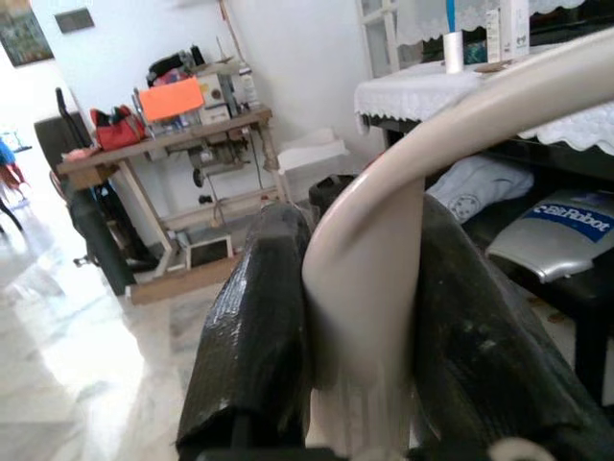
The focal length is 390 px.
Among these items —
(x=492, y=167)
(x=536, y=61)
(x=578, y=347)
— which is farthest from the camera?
(x=492, y=167)

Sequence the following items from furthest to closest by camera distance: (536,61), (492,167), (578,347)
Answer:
1. (492,167)
2. (578,347)
3. (536,61)

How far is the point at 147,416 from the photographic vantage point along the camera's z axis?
1173mm

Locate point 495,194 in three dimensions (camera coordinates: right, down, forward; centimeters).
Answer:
(43.1, -7.0, 88.3)

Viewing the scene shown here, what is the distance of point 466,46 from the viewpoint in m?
1.062

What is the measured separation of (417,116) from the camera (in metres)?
1.078

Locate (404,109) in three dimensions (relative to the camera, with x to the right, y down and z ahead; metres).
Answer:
(0.288, -0.341, 1.140)

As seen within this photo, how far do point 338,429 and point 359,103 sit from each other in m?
1.456

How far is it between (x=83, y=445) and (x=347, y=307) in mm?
1397

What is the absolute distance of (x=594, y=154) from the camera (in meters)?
0.608

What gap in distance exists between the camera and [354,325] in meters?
0.067

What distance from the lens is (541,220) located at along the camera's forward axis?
2.445 feet

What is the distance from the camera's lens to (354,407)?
0.074 metres

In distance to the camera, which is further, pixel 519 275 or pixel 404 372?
pixel 519 275

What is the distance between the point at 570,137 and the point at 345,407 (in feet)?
2.371

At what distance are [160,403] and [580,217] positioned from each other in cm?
121.5

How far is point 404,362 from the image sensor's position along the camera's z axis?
70 millimetres

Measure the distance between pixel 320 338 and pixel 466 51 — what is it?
1189 millimetres

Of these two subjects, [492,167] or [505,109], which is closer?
[505,109]

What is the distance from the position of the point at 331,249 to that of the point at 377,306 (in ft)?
0.043

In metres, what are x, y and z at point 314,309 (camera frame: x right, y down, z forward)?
(0.001, 0.015, 0.068)

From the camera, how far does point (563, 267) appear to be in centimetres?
65.3

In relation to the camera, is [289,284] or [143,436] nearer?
[289,284]
